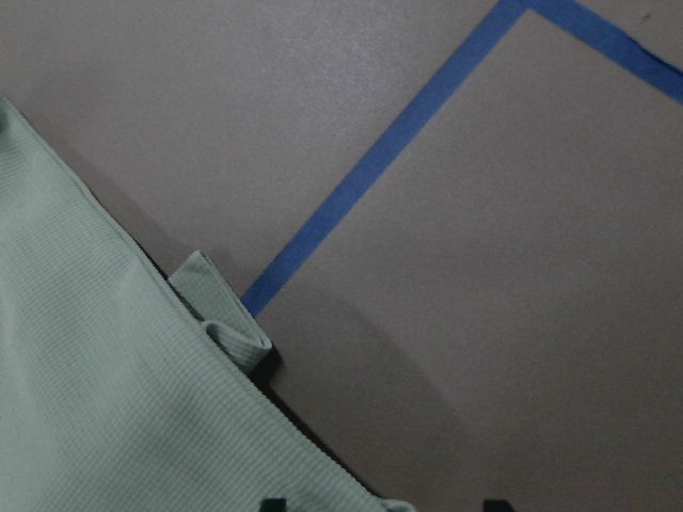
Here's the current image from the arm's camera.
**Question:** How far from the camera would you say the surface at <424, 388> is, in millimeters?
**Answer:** 165 mm

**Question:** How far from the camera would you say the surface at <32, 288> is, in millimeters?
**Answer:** 206 mm

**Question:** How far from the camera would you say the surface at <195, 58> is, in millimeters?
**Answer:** 214 mm

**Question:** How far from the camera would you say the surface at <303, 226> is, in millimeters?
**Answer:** 187 mm

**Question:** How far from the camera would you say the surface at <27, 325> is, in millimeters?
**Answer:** 202 mm

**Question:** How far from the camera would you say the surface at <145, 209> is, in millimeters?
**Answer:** 211 mm

